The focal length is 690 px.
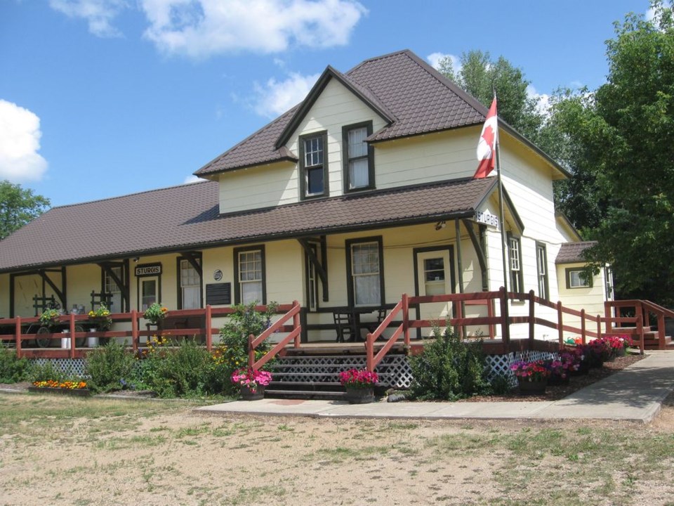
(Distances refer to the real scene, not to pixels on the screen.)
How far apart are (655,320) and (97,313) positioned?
2252cm

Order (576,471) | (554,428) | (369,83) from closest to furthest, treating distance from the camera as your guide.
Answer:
(576,471) → (554,428) → (369,83)

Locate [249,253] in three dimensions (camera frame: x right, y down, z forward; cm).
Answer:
(-231, 1, 1828)

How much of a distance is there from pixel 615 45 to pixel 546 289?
30.4 feet

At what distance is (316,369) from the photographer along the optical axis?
14.2m

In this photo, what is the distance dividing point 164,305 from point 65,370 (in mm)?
3223

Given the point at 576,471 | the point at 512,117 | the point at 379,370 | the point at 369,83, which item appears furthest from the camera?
the point at 512,117

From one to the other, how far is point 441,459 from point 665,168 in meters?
6.49

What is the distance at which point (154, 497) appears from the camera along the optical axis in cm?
702

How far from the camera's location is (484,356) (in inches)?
490

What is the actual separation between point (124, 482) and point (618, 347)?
14.2 meters

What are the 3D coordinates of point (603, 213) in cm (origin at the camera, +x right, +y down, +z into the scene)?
(1371, -204, 3559)

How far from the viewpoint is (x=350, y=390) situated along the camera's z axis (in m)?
12.6

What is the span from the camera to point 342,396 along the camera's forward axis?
505 inches

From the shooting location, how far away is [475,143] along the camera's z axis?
632 inches

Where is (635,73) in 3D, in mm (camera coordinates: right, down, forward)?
(4912, -2949, 11375)

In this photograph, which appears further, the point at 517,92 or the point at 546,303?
the point at 517,92

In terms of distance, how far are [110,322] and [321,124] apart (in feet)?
25.1

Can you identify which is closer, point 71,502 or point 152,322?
point 71,502

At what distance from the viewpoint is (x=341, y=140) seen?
58.3ft

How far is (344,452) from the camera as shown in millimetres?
8523

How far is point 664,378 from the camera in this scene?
1317cm
